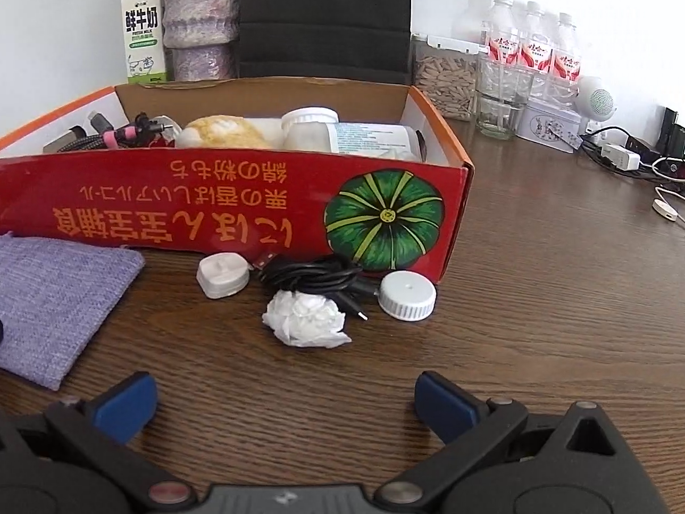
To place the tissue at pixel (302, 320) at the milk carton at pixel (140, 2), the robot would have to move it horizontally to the left in the image.
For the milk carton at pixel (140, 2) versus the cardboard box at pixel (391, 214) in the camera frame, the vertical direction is up.
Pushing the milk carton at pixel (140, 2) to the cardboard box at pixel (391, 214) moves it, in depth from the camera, closer
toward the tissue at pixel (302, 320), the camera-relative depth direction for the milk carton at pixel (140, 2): closer
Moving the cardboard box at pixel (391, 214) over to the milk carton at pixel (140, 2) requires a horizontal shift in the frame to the left.
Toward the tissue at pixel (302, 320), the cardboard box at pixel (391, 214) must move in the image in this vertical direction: down.
